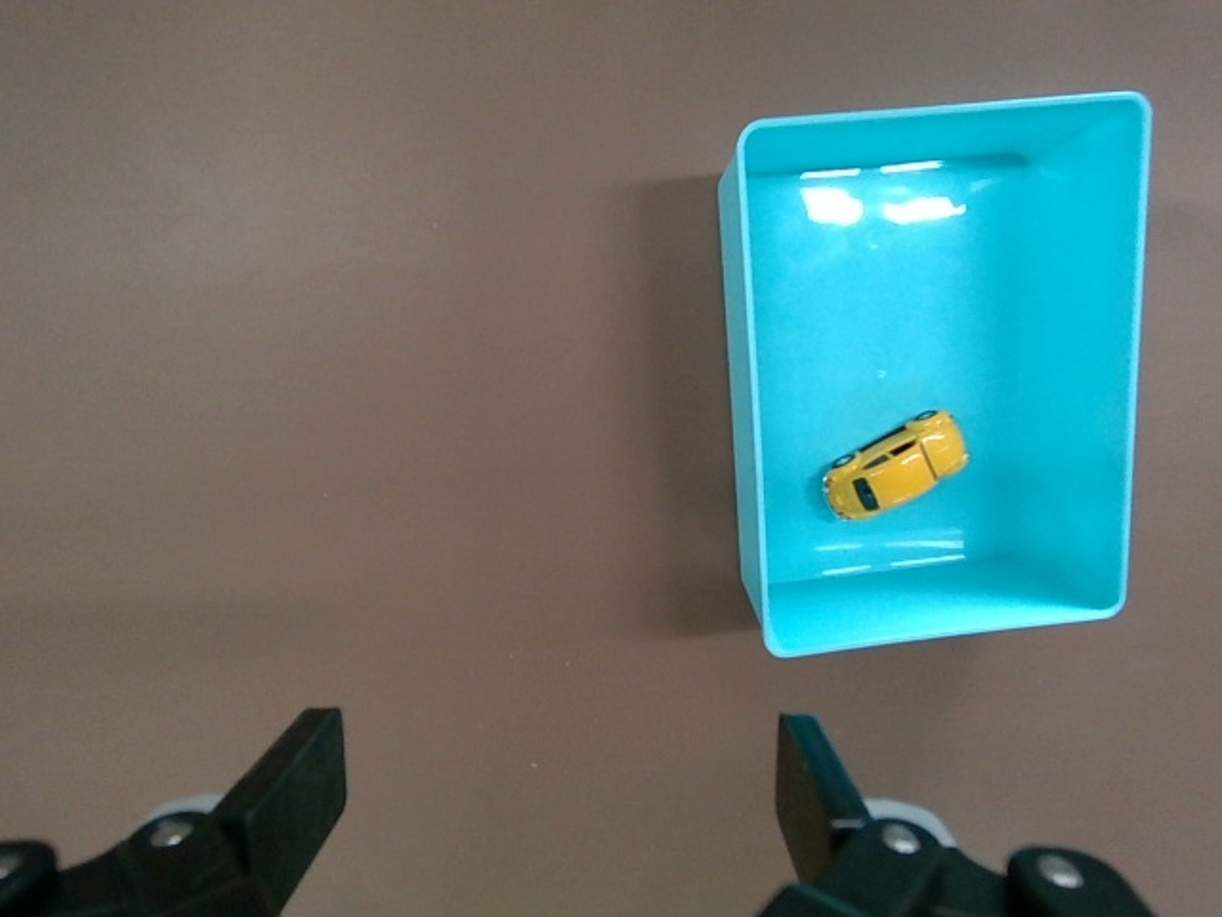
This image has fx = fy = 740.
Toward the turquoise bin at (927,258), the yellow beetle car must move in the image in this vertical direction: up.
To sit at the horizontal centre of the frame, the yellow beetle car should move left.
